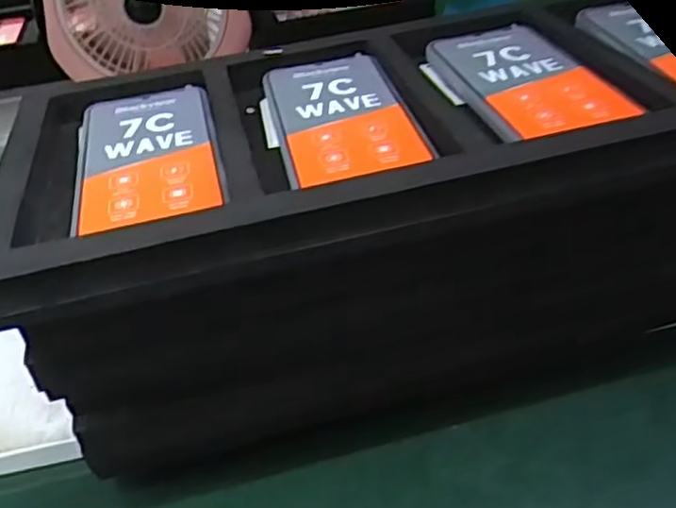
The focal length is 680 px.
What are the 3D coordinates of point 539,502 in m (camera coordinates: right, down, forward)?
(0.124, 0.152, 0.417)

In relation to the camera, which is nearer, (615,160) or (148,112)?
(615,160)

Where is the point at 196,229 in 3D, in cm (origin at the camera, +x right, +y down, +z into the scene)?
(-6.4, -1.1, 30.6)

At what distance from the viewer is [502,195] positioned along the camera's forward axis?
0.333 m

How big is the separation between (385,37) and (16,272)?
293mm

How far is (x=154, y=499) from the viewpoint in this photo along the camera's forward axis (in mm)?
436

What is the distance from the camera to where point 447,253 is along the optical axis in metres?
0.353

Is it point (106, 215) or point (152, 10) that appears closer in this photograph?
point (106, 215)

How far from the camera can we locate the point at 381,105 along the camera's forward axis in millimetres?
405

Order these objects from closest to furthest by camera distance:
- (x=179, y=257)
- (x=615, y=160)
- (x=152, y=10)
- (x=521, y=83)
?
1. (x=179, y=257)
2. (x=615, y=160)
3. (x=521, y=83)
4. (x=152, y=10)

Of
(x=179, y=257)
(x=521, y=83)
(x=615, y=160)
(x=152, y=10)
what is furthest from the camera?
(x=152, y=10)

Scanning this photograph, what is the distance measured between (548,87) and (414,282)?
146 mm

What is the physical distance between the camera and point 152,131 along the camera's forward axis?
1.329ft

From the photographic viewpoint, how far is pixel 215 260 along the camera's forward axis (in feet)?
1.015

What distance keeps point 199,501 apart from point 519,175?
282mm

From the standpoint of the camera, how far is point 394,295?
1.186 feet

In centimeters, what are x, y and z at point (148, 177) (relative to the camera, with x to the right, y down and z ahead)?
(-10.2, -4.1, 36.5)

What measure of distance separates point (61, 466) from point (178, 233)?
236mm

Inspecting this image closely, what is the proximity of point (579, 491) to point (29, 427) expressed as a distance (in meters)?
0.366

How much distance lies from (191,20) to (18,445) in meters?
0.584

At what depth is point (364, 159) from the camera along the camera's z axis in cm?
35.8

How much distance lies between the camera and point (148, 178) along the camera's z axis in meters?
0.364

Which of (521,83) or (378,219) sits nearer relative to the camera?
(378,219)
